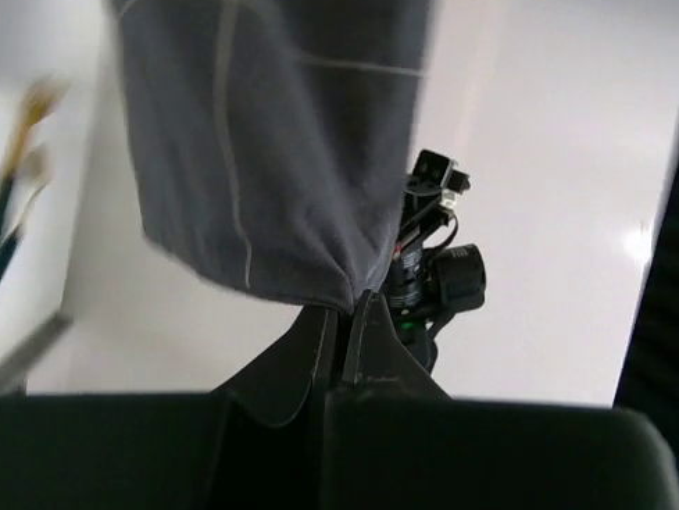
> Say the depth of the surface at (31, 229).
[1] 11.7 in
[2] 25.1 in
[2]
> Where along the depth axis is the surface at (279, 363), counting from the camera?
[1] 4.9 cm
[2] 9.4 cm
[2]
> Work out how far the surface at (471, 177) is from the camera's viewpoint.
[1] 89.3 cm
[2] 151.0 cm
[1]
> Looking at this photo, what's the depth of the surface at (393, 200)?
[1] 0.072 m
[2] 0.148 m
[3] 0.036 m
[2]
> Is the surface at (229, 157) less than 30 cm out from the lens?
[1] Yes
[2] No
[1]
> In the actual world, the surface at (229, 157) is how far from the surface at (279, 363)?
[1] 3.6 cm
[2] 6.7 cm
[2]
